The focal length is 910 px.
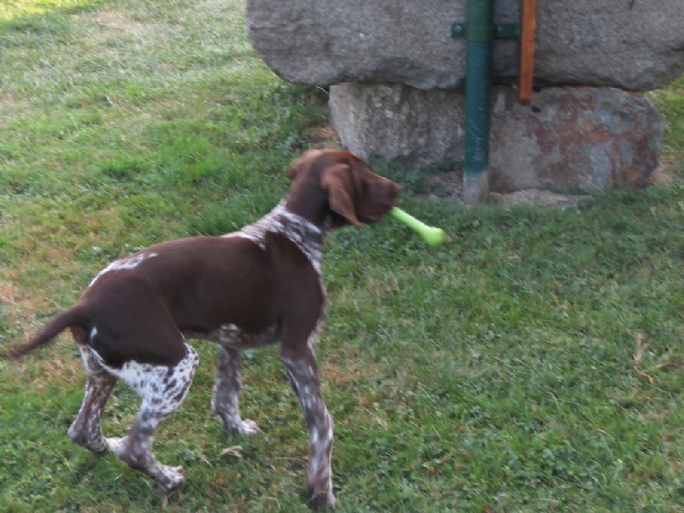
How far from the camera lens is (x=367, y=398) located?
4.50 m

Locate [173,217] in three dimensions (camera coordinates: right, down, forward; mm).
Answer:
(-1149, -266, 6207)

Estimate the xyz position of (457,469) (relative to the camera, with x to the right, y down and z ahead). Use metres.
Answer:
(0.51, 0.93, 3.96)

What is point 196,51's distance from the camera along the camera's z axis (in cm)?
963

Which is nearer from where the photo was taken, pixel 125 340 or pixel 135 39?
pixel 125 340

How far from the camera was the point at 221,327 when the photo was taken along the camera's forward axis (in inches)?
150

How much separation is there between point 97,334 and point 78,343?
0.67ft

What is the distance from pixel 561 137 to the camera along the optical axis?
20.3 feet

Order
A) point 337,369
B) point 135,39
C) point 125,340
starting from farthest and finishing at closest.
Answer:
1. point 135,39
2. point 337,369
3. point 125,340

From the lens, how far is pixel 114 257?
581cm

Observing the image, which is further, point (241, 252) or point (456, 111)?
point (456, 111)

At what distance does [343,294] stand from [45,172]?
288cm

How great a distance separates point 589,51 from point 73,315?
3843mm

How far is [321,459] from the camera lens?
380 cm

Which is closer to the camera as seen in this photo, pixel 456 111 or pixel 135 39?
pixel 456 111

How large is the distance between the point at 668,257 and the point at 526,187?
1264mm

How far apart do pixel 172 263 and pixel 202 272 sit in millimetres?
127

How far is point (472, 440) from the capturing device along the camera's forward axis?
4102mm

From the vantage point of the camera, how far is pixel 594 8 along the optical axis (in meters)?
5.76

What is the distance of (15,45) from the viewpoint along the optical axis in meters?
9.93

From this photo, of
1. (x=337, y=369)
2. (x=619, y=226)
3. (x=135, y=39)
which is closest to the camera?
(x=337, y=369)

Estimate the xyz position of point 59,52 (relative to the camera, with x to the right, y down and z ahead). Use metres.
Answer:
(-3.03, -2.18, 9.72)

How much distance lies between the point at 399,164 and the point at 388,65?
0.77m
